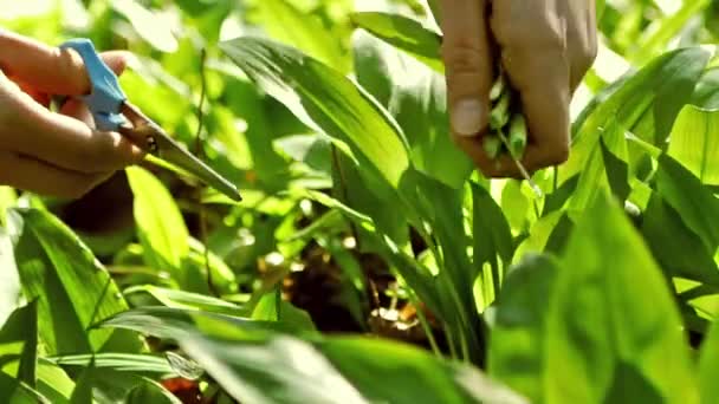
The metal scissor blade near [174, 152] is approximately 1 cm in width.
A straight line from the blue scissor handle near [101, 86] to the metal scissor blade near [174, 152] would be 6 cm long.
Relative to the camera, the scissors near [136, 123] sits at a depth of 139 cm.
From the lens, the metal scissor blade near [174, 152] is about 139 cm away.
